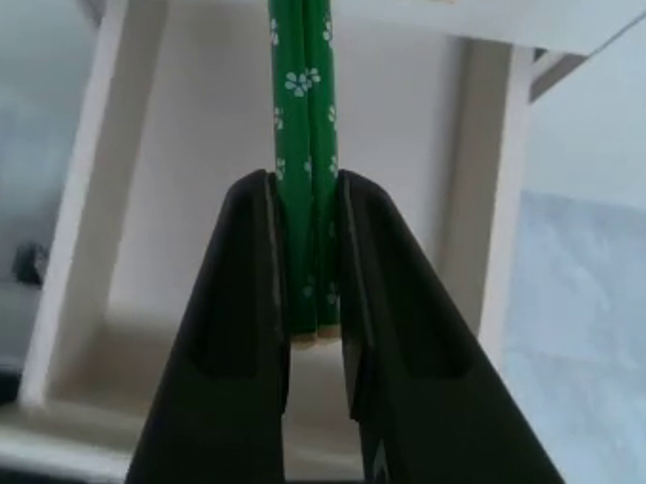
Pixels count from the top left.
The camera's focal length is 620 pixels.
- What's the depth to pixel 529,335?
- 38.8 inches
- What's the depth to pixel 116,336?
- 23.4 inches
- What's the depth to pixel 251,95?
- 24.8 inches
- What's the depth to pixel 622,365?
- 39.0 inches
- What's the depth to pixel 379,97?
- 23.7 inches
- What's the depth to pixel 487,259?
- 19.8 inches
